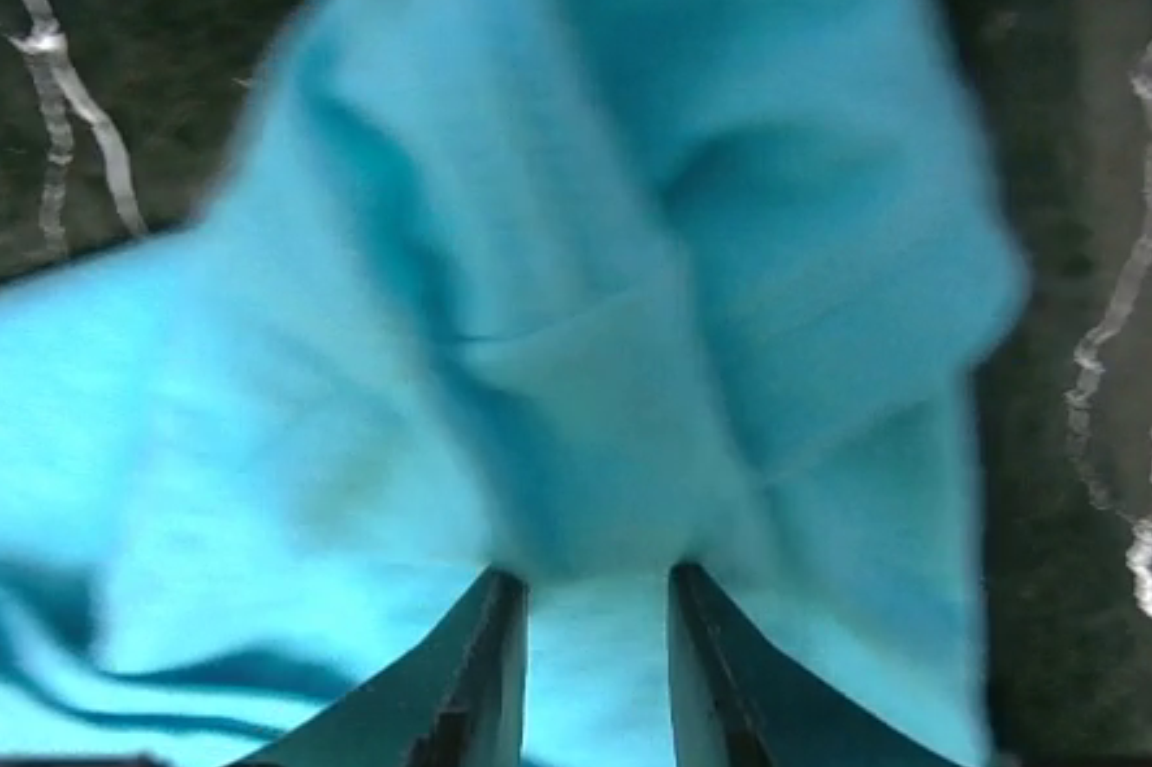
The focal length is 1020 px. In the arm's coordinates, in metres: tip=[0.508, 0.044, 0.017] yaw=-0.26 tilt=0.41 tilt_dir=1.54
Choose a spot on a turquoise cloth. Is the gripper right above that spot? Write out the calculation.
Turquoise cloth: at (599, 271)
Spot straight below the gripper: (593, 585)
Error right in the picture ≈ 0.002 m
Error up in the picture ≈ 0.049 m
Picture right, in the arm's axes = (cos(yaw), sin(yaw)) = (cos(-0.26), sin(-0.26)) = (0.966, -0.257)
Picture up, in the arm's axes = (-sin(yaw), cos(yaw)) = (0.257, 0.966)
Move = error right × picture right + error up × picture up = 0.002 × (0.966, -0.257) + 0.049 × (0.257, 0.966) = (0.015, 0.047) m
Target = tip + move = (0.508, 0.044) + (0.015, 0.047) = (0.523, 0.091) m
Distance to move = √(0.015² + 0.047²) = 0.049 m
Lined up (within 0.02 m)? 0.049 ≥ 0.02, so no
